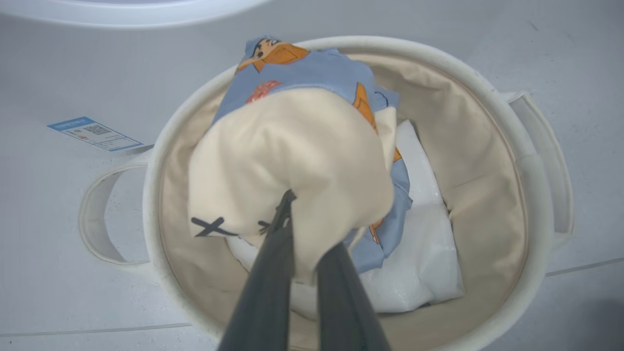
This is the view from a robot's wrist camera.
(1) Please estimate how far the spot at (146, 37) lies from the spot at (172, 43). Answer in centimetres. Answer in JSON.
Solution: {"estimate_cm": 2.2}
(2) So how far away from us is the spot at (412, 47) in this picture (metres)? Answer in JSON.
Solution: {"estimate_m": 0.188}
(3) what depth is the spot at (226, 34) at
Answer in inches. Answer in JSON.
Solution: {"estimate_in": 9.0}
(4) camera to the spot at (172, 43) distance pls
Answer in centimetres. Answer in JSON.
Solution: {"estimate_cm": 22.9}
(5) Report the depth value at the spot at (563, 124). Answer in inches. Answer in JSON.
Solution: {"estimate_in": 16.4}
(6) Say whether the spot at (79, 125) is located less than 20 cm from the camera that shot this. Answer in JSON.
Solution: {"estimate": false}
